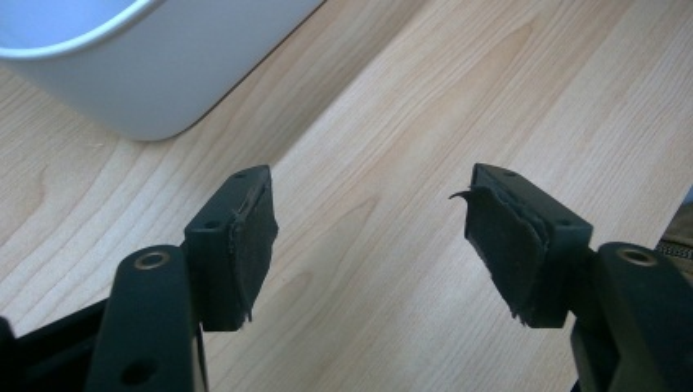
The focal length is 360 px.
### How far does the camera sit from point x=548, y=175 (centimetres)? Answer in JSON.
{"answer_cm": 18.6}

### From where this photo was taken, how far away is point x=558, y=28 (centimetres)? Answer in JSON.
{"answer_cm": 20.9}

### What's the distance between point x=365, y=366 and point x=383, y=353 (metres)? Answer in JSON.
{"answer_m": 0.010}

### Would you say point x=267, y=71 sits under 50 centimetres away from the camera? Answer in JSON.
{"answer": true}

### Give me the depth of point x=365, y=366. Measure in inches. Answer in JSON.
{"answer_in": 6.3}

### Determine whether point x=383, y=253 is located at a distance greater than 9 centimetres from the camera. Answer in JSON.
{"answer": true}

